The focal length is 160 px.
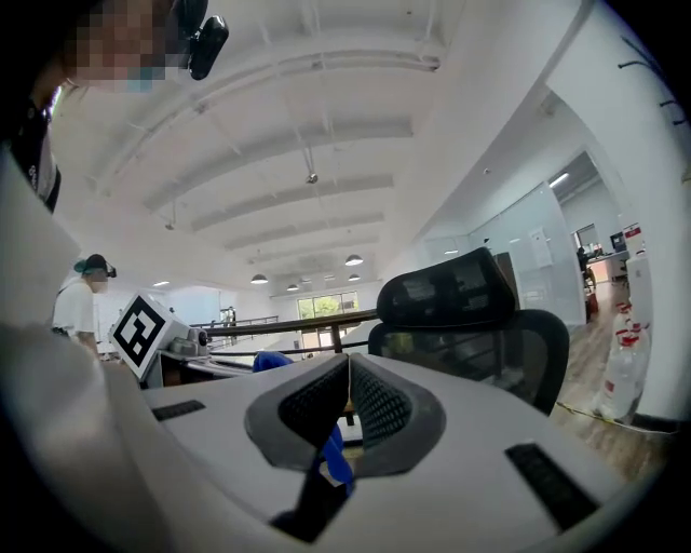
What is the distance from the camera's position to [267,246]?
5099 millimetres

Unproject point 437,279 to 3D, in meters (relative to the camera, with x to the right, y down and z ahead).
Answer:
(0.228, 0.008, 0.398)

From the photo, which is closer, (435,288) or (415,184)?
(435,288)

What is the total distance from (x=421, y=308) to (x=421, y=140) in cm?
278.7

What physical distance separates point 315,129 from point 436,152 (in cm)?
177.2

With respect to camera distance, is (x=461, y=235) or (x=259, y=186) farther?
(x=461, y=235)

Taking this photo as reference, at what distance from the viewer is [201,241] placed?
12.481 feet

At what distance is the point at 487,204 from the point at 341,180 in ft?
10.694

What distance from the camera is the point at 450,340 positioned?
33.5 cm

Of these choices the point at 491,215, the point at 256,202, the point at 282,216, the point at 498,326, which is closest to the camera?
the point at 498,326

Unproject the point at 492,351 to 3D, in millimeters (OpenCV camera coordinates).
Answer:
(288, 152, 251)

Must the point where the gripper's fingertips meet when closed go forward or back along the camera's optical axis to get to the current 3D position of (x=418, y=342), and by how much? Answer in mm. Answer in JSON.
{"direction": "forward", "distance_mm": 292}

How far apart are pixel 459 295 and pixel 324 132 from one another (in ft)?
9.382

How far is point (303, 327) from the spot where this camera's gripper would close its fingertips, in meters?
1.157

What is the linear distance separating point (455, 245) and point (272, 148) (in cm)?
441.6

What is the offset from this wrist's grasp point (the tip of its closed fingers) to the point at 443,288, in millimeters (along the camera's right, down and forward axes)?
(237, -22, 268)

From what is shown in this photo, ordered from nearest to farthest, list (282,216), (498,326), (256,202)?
(498,326), (256,202), (282,216)

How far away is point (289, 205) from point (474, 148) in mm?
3736

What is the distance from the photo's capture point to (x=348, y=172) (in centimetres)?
302.5

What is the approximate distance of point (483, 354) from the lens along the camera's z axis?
26.7cm

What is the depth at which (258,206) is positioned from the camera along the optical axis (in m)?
3.396

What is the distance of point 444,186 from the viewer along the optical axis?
181.4cm

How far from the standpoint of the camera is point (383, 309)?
1.562 feet

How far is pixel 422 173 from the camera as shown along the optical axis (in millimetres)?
2241

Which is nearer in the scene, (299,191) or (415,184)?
(415,184)

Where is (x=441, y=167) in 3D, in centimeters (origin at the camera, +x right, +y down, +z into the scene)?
(118.8, -142.5, 175.8)

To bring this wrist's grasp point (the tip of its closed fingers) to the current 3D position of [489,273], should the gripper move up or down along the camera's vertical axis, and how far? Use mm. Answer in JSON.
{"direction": "up", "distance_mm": 58}
